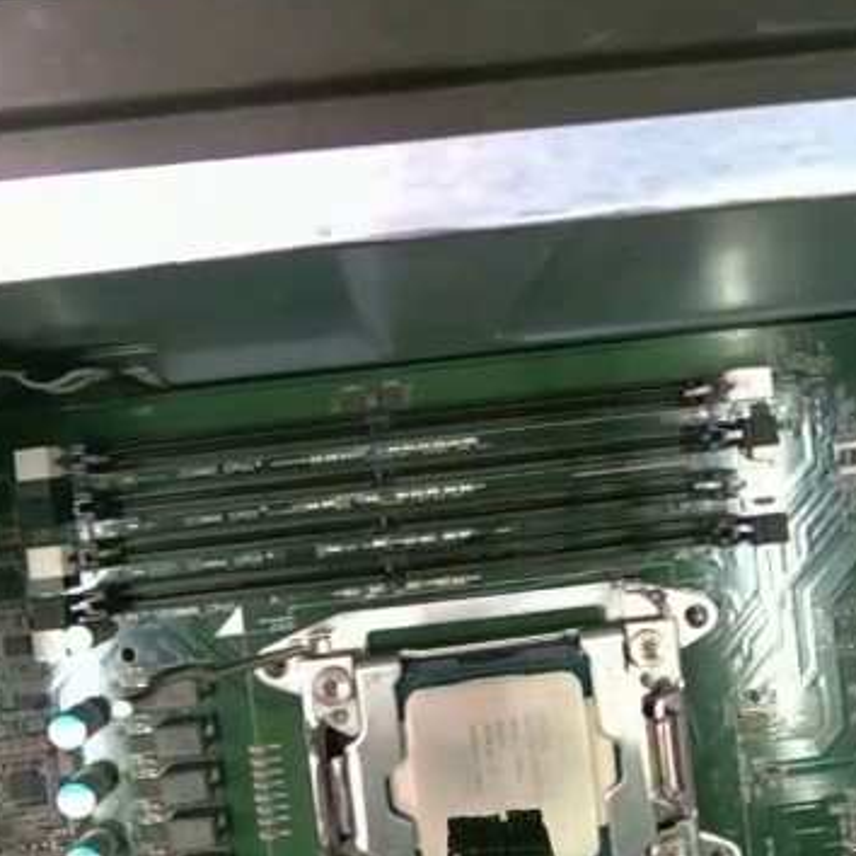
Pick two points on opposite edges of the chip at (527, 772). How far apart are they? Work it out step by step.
Real span ≈ 4.8 cm
Edges: (392, 788), (613, 762)
Span in the image = √((613 − 392)² + (788 − 762)²) = 223 px
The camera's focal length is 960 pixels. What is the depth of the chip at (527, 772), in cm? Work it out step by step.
Depth = focal length × real span ÷ span in the image = 960 × 4.8 ÷ 223 = 20.7 cm
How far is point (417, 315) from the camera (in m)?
0.164
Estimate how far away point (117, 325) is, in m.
0.159
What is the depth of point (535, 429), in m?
0.212
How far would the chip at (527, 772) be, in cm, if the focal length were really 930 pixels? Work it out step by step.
Depth = focal length × real span ÷ span in the image = 930 × 4.8 ÷ 223 = 20.0 cm
